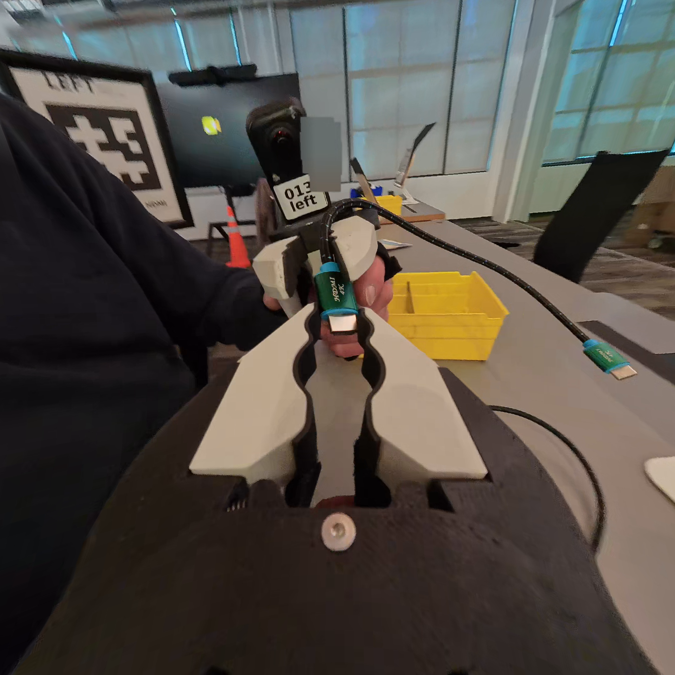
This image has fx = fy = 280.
Between the surface at <220, 375> and the yellow bin @ <449, 328>, which is further from where the shot was taken?
The yellow bin @ <449, 328> is farther.
what is distance of the surface at <225, 275> to the camera
I'd say 42.2 centimeters.
Depth reading at the green HDMI plug @ <334, 294>?
Depth: 13.6 centimeters.
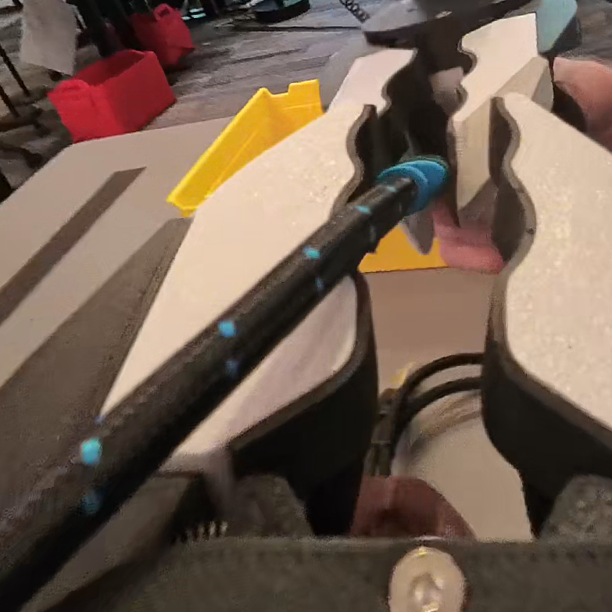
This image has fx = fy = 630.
Between the surface at <309, 484> and the surface at <120, 7>, which is further from where the shot was taken?
The surface at <120, 7> is farther.
what is distance of the surface at <415, 470> to the camera
I'd say 40.2 centimeters.
Depth reading at the surface at <186, 1>?
Depth: 417.3 centimeters.
